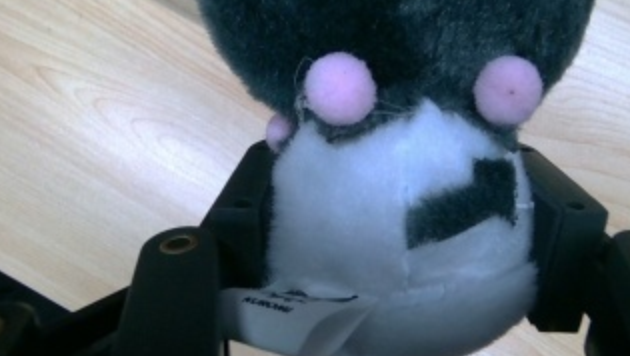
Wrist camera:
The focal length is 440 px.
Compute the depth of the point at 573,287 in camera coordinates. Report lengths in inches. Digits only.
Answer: 3.0
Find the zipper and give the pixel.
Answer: No zipper in this image
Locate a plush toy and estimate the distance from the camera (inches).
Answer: 399,115, 2.7 inches
